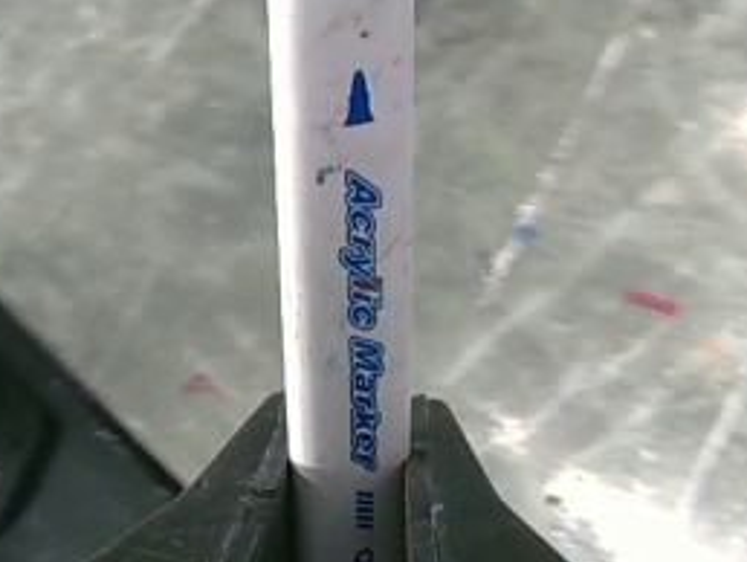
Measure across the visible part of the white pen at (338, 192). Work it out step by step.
Actual size: about 1.3 cm
Edge pixels: (276, 192), (412, 192)
Size in the image = 412 - 276 = 136 px
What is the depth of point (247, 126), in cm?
40.4
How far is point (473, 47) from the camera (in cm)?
34.5
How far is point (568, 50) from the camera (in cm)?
32.3
